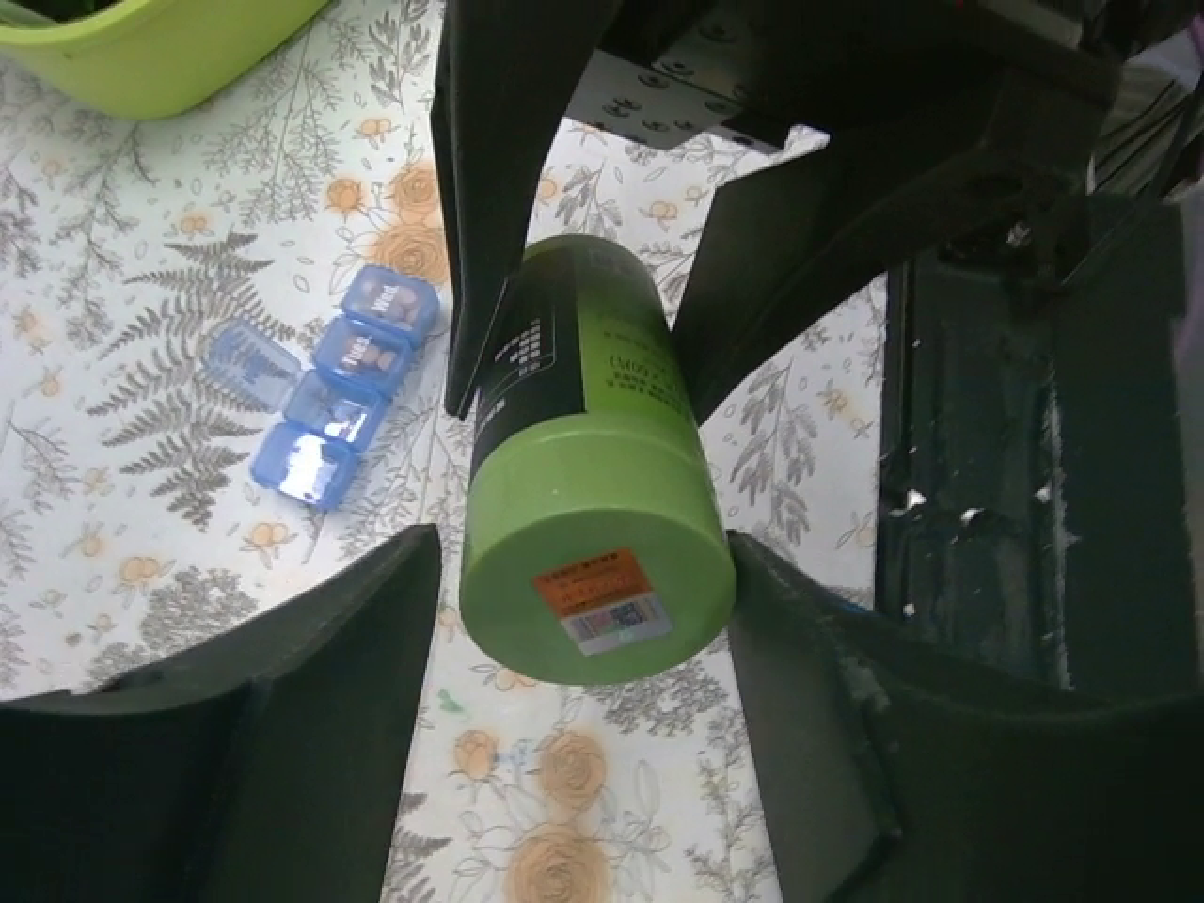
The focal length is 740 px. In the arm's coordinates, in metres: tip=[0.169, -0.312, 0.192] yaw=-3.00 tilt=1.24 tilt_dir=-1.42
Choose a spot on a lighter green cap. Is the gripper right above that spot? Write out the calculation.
Lighter green cap: at (593, 567)
Spot straight below the gripper: (580, 547)
Offset right in the image ≈ 0.003 m
Offset up in the image ≈ -0.009 m
Image right, in the arm's axes = (cos(yaw), sin(yaw)) = (cos(-3.00), sin(-3.00)) = (-0.990, -0.141)
Image up, in the arm's axes = (-sin(yaw), cos(yaw)) = (0.141, -0.990)
Move = offset right × image right + offset up × image up = 0.003 × (-0.990, -0.141) + (-0.009) × (0.141, -0.990) = (-0.004, 0.008) m
Target = tip + move = (0.169, -0.312) + (-0.004, 0.008) = (0.165, -0.304) m
Length of the move = √((-0.004)² + 0.008²) = 0.009 m
Lined up (within 0.02 m)? 0.009 < 0.02, so yes
